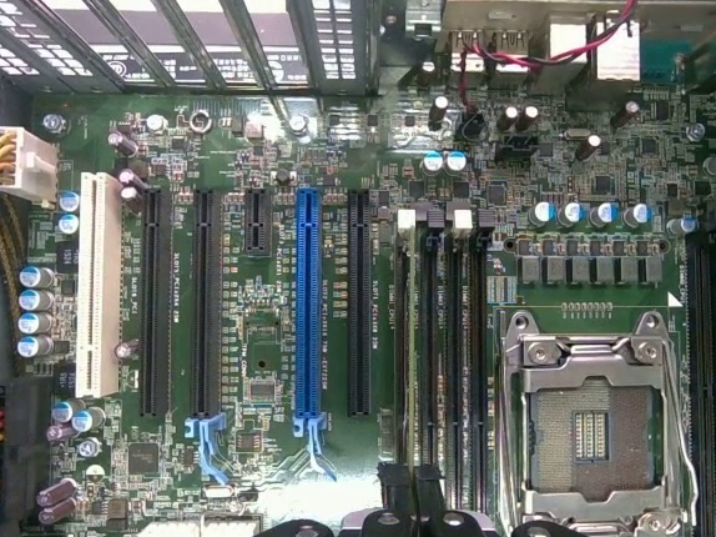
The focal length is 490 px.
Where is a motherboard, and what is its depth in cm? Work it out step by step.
Pixel: (306, 292)
Opposite edges: (26, 345), (691, 331)
Size in the image = √((691 − 26)² + (345 − 331)²) = 665 px
Actual size ≈ 27.2 cm
Distance = focal length × actual size / size in the image = 490 × 27.2 / 665 = 20.0 cm
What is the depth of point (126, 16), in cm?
15.5
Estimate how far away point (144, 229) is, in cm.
19.8
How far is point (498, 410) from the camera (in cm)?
20.2
